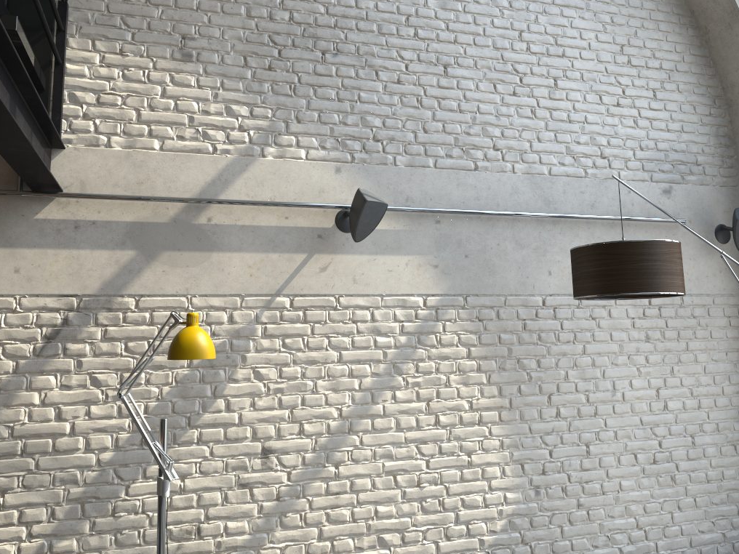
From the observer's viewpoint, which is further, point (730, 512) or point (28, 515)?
point (730, 512)

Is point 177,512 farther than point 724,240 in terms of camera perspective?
No

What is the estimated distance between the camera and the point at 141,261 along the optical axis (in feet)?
11.2

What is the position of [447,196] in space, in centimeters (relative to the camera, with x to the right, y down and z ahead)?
(49, -50, 398)

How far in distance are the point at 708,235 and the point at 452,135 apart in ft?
6.72

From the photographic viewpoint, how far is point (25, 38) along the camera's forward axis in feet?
9.02

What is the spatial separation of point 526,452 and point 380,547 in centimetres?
104

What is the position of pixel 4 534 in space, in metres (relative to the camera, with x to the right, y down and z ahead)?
(-1.72, 1.21, 3.11)

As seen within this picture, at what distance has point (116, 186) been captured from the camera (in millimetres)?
3394

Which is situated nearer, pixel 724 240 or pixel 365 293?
pixel 365 293

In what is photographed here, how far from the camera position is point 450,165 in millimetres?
4005

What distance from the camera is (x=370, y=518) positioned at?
12.0 feet

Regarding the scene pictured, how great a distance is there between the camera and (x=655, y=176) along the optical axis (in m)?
4.48

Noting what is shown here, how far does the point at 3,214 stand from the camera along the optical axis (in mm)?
3220

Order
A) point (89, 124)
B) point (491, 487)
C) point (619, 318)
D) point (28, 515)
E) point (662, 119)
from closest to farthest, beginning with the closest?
point (28, 515)
point (89, 124)
point (491, 487)
point (619, 318)
point (662, 119)

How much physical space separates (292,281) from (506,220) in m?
1.43

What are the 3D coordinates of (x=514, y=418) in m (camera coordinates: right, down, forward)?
(0.88, 0.86, 3.97)

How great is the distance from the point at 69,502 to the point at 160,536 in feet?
2.18

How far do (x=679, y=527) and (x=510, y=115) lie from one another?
2884mm

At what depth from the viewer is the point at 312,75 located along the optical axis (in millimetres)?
3795

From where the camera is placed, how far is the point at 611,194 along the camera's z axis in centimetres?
435

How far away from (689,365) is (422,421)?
197 centimetres

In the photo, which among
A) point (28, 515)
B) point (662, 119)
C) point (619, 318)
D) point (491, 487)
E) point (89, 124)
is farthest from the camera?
point (662, 119)
